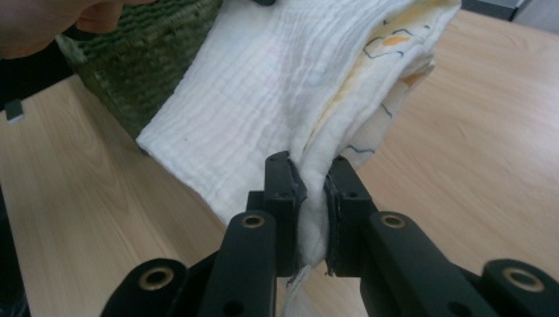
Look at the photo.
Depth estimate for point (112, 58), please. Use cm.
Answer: 24 cm
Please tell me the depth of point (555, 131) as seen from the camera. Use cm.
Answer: 27 cm
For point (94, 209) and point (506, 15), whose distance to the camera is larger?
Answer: point (506, 15)
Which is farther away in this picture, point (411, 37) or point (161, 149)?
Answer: point (161, 149)
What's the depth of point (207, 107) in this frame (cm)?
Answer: 17 cm
